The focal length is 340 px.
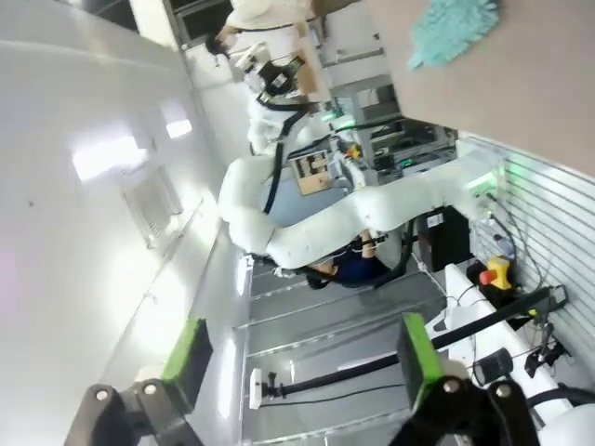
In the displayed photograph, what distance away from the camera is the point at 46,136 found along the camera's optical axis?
195.7cm

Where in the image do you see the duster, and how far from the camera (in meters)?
(453,31), 0.507 meters

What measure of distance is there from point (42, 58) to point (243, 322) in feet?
13.206

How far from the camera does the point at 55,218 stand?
73.83 inches

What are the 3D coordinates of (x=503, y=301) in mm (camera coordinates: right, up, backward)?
(606, -211, -849)

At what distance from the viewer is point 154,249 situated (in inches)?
120.44

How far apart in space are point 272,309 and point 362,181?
2.792 m

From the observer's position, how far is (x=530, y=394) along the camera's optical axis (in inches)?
25.43

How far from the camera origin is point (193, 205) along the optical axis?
4.401 metres

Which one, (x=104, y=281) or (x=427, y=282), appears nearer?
(x=104, y=281)

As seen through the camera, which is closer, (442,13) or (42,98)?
(442,13)

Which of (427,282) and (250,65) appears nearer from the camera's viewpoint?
(250,65)

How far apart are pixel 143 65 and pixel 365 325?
15.743ft

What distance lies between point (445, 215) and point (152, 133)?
11.305 feet

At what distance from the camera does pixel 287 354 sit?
421.4 centimetres

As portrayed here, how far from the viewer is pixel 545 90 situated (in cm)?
35.4

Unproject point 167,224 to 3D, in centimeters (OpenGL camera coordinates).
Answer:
(-142.7, 6.1, -351.7)

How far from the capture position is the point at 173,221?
3693mm
